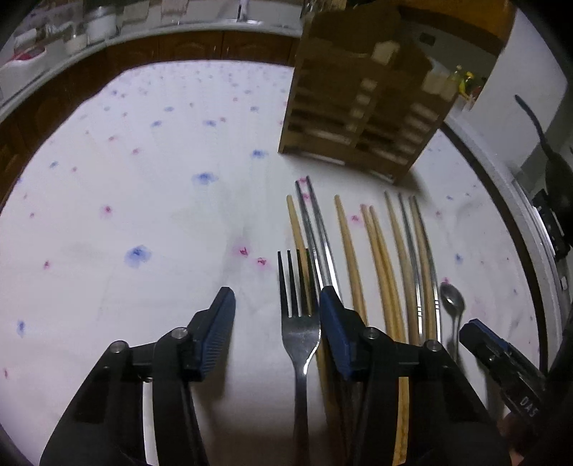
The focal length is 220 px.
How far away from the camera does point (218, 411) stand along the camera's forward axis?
8.8cm

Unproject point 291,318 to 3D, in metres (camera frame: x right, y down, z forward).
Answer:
(0.009, 0.049, 0.125)

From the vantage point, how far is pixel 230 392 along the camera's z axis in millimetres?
95

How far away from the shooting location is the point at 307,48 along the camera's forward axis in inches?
4.67

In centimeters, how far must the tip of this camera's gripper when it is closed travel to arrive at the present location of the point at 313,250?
4.3

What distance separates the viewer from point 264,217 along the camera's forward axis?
160mm

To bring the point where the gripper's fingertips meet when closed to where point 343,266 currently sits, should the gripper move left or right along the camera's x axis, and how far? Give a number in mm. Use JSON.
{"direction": "right", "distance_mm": 48}

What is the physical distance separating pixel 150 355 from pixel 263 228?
11.0cm

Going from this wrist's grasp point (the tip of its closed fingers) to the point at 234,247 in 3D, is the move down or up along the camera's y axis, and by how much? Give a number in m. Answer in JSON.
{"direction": "up", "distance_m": 0.027}

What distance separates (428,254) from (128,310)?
0.244 meters

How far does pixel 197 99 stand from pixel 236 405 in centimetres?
32.8

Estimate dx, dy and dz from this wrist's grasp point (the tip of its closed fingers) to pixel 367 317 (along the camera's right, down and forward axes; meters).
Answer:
(0.062, 0.020, 0.002)

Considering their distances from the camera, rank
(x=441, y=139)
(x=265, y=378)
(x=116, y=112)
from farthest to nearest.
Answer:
(x=441, y=139) → (x=116, y=112) → (x=265, y=378)

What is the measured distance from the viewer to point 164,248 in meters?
0.132

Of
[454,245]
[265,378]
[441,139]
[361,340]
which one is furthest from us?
[441,139]

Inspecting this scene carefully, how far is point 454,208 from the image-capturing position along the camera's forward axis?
0.740ft

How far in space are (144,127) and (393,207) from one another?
28.4 centimetres

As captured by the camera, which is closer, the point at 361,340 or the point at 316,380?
the point at 361,340

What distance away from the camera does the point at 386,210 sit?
191 mm

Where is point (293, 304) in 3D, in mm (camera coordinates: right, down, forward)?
(11, 42, 130)

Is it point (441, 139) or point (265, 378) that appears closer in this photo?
point (265, 378)

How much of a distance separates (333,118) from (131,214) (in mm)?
184

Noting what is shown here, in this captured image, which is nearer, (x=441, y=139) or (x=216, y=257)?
(x=216, y=257)

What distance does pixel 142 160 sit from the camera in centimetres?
17.0

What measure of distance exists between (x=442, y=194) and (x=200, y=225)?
11.70 inches

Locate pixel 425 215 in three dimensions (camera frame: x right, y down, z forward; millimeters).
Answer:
(164, -22, 202)

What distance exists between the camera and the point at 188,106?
23.3 cm
